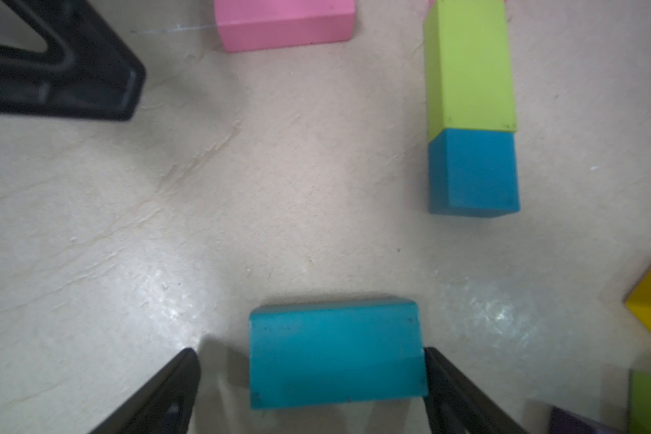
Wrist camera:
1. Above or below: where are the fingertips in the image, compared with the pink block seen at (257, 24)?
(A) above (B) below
B
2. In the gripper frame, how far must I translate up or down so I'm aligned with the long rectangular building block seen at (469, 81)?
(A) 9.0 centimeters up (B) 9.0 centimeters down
A
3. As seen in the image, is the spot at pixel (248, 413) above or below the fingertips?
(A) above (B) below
B
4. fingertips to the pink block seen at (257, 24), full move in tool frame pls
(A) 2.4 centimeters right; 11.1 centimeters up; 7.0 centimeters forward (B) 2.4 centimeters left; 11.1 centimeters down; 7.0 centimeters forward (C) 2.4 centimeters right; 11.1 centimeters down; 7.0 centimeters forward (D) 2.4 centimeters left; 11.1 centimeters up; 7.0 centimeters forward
D
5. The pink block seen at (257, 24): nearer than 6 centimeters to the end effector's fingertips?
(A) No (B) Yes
A
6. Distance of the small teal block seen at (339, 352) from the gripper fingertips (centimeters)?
1.4 centimeters.
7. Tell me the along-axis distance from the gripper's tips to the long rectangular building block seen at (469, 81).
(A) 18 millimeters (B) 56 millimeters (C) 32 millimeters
B
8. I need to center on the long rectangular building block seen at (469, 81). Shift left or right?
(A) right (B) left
A
